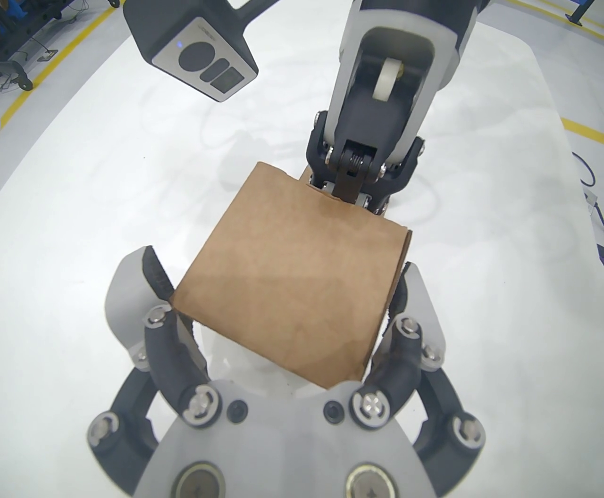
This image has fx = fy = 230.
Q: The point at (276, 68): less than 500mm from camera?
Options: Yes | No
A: Yes
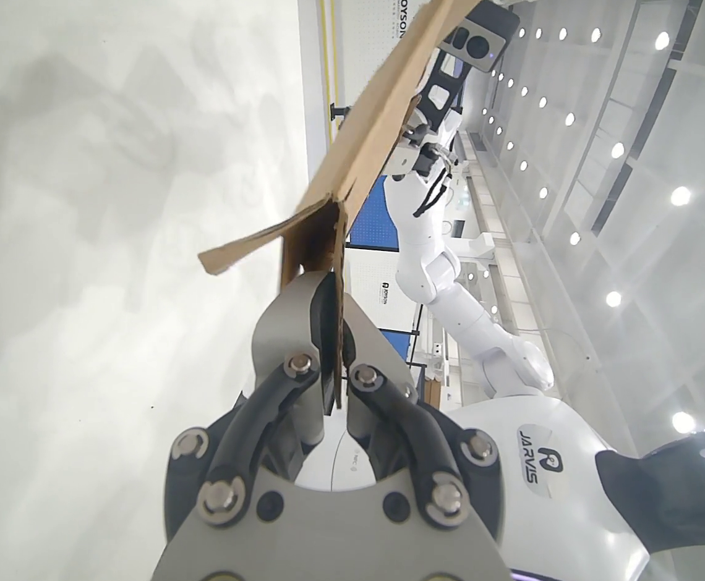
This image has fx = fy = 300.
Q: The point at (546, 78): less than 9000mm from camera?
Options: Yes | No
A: Yes
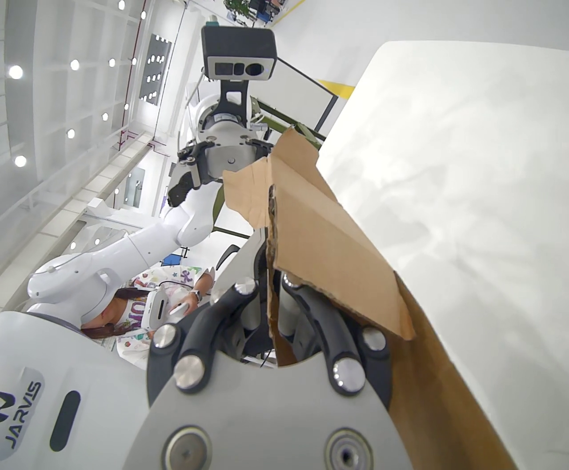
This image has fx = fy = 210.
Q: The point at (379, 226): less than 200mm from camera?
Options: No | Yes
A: No
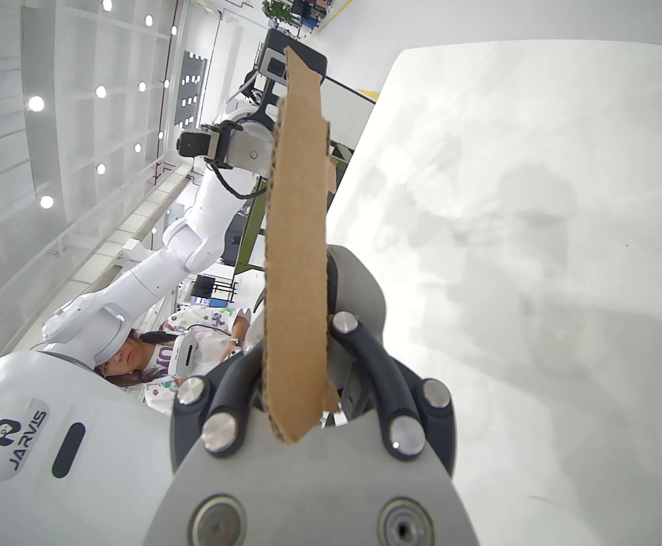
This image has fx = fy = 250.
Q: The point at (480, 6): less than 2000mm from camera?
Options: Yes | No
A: Yes
